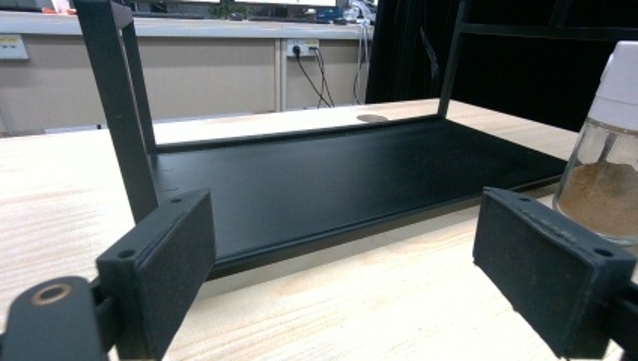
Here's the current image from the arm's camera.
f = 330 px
I want to know how far the spot at pixel (x=449, y=17) is from the camera. I need it in m. A rough figure will do. Just the number. 1.26
From this vantage point, how far off is the jar seen at (x=607, y=173)? I need it in m. A rough figure will do. Just the number. 0.28
Which object, the spot at pixel (x=280, y=69) or the spot at pixel (x=515, y=166), has more distance to the camera? spot at pixel (x=280, y=69)
In this picture, how far from the camera is the spot at pixel (x=17, y=84)? I need it in m. A rough figure will do. Just the number. 1.16
Please tell me the depth of the spot at pixel (x=458, y=191) as seen from the camera. I need it in m. A rough figure will do. Just the number. 0.37
Give me the range from the camera to the spot at pixel (x=518, y=98). I need it in m. A rough figure will do. Just the number. 1.15
Would the spot at pixel (x=209, y=322) be more than 0.13 meters from the camera in this shot? Yes
From the jar seen at (x=607, y=173), how far is the spot at pixel (x=449, y=17)? I need it in m. A rough figure will do. Just the number. 1.20
